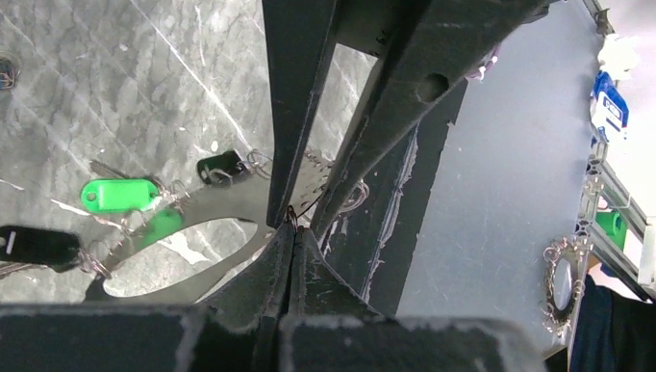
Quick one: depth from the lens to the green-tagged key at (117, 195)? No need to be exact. That's 28cm.
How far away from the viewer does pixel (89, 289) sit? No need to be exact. I'd say 27cm.
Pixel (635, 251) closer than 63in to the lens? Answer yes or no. yes
